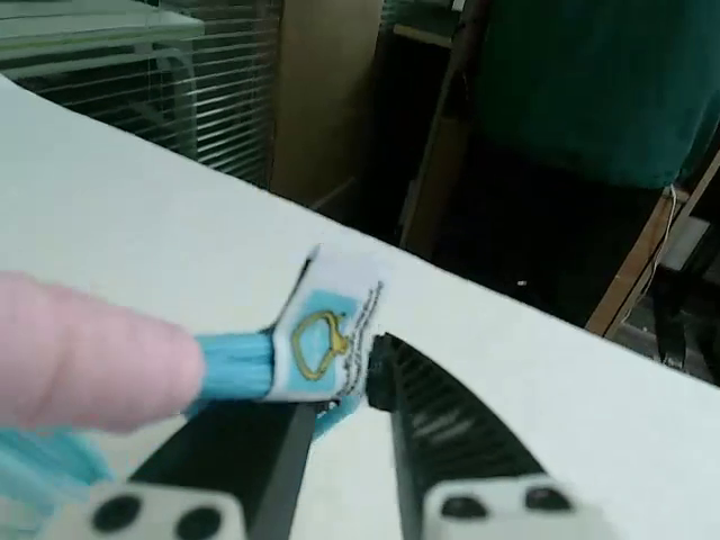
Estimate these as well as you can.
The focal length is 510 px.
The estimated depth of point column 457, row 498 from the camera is 7.5 centimeters.
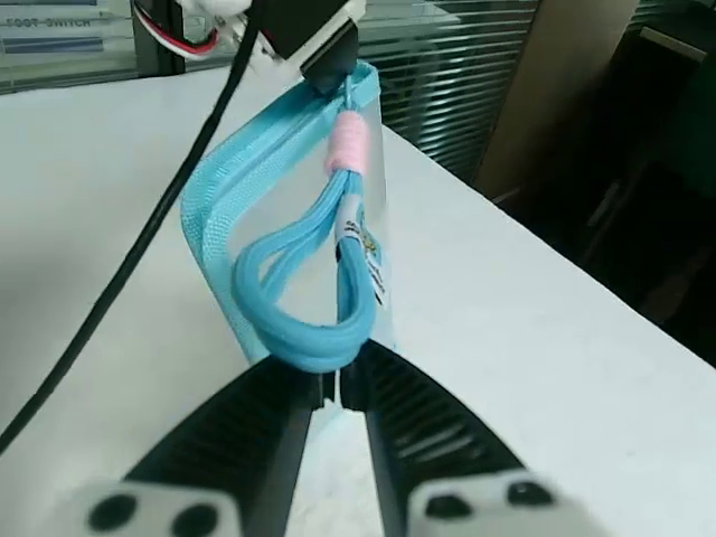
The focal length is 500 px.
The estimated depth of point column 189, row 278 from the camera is 39.2 centimeters.
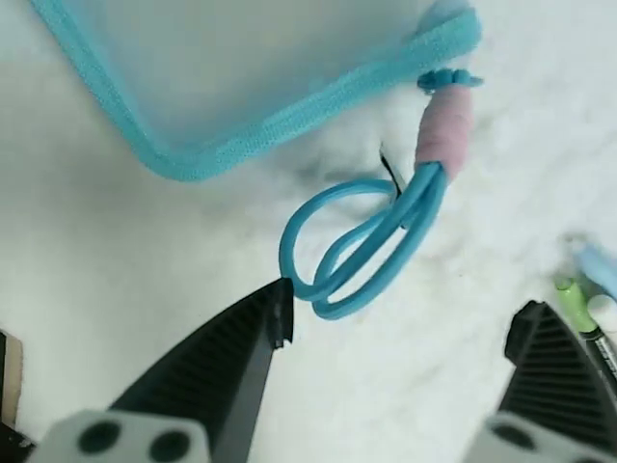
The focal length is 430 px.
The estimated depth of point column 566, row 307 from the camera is 20.2 centimeters.
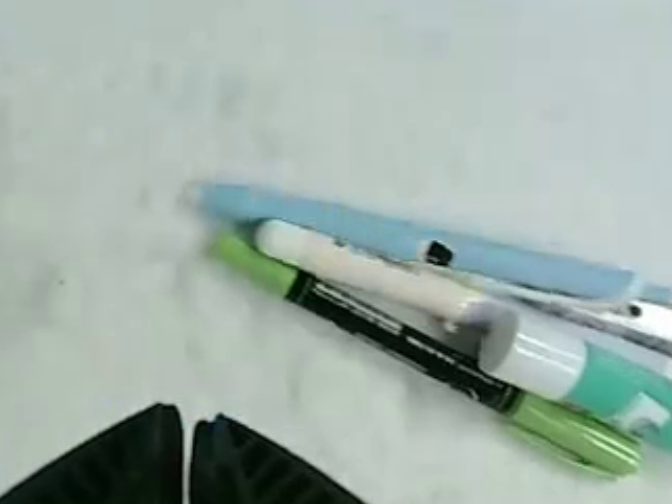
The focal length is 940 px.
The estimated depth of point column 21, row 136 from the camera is 27.7 centimeters.
